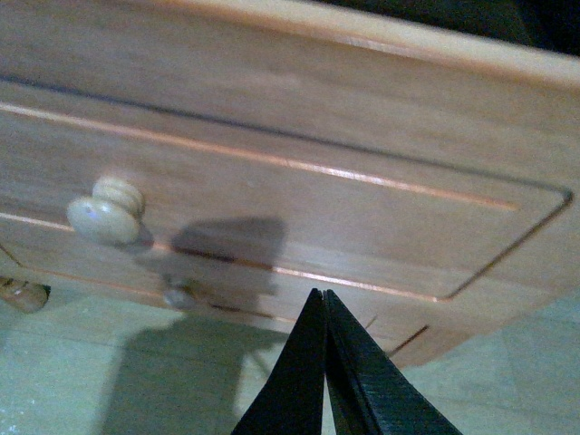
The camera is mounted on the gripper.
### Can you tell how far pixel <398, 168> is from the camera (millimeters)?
~115 millimeters

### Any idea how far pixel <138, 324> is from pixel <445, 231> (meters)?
~0.397 meters

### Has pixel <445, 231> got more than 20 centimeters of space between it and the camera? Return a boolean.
false

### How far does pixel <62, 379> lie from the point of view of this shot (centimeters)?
~38.8 centimeters

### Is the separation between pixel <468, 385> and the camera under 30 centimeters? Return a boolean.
false

